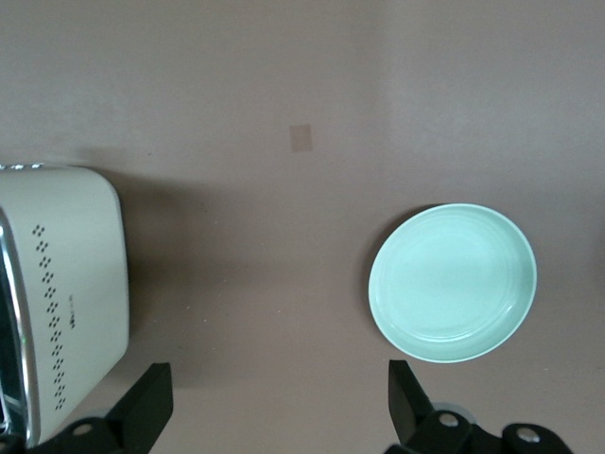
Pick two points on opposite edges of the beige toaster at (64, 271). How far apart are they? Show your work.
True size ≈ 24.0 cm
Opposite edges: (64, 167), (64, 418)
Size in pixels = 418 − 167 = 251 px
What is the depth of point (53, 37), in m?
0.40
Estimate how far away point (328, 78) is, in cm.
40.5
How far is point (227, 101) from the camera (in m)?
0.41
